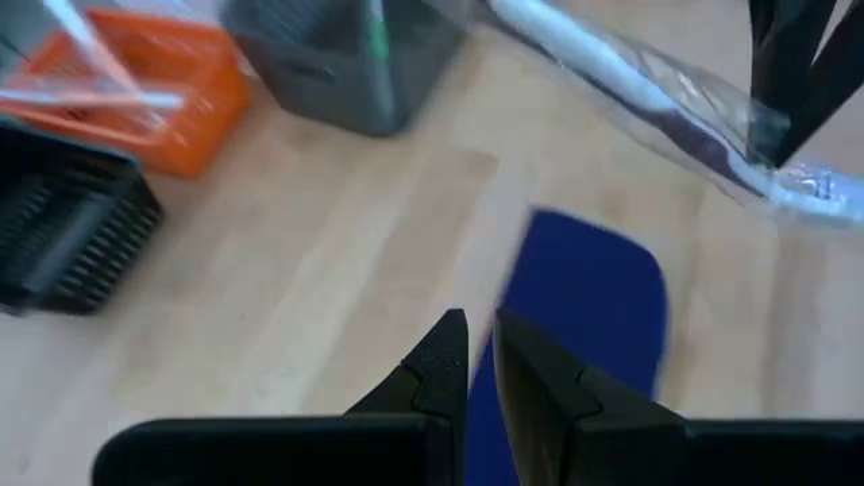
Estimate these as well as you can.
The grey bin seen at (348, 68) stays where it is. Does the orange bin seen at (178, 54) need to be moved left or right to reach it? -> right
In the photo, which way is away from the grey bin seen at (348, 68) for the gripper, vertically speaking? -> down
